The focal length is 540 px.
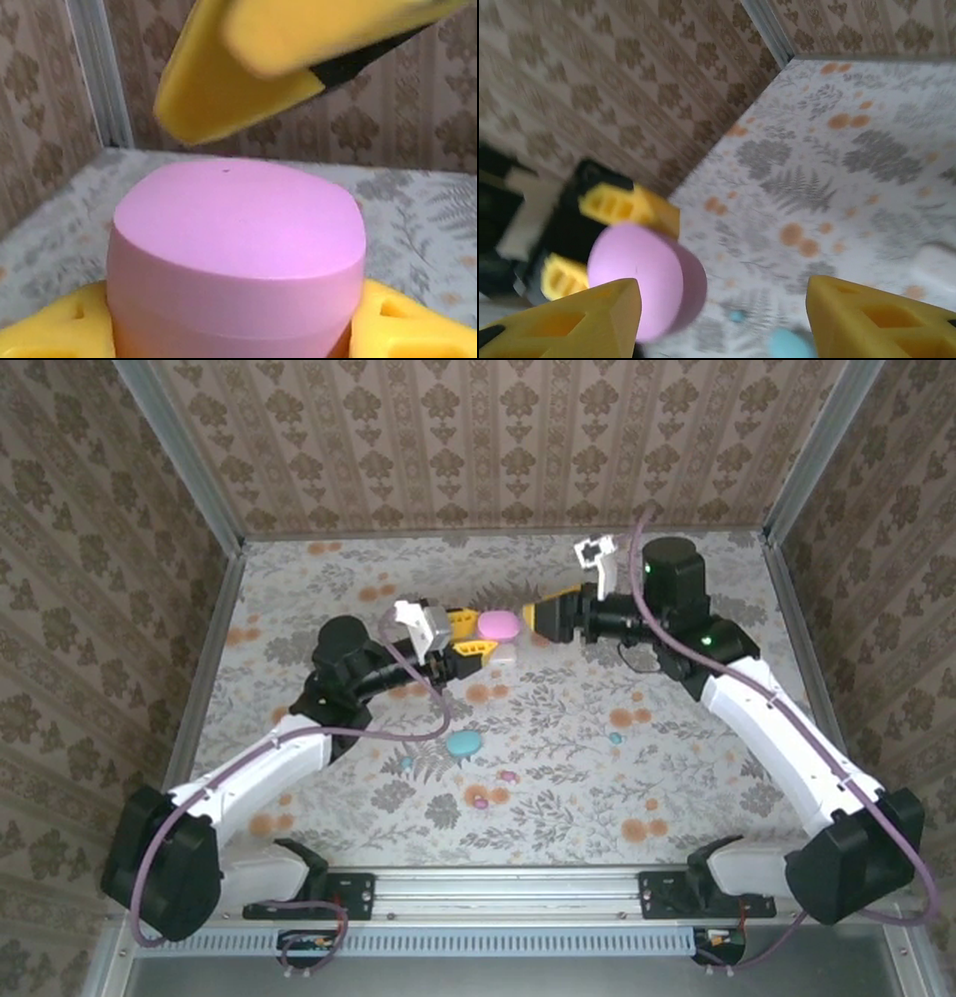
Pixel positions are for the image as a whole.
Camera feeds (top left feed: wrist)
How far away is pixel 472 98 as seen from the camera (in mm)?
686

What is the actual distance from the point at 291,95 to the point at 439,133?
597mm

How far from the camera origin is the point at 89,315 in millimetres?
83

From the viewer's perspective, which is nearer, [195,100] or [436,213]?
[195,100]

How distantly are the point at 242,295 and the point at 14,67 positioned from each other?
72.3 centimetres

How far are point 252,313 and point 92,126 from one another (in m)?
0.85

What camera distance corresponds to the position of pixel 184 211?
0.08 m

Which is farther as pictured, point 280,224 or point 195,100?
point 195,100

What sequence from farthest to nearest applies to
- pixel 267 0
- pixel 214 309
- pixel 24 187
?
pixel 24 187, pixel 267 0, pixel 214 309

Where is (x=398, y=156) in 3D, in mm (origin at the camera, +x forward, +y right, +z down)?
(766, 223, -32)

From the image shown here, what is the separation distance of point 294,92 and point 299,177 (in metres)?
0.10

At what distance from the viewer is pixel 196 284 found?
0.226 ft

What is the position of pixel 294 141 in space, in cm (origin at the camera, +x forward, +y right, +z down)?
(81.5, 8.3, -5.7)

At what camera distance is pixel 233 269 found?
68 mm

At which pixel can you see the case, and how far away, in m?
(236,277), 0.068 m

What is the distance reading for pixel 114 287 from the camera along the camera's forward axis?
0.08 m

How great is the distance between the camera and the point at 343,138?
780 mm

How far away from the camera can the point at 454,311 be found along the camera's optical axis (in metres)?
0.49
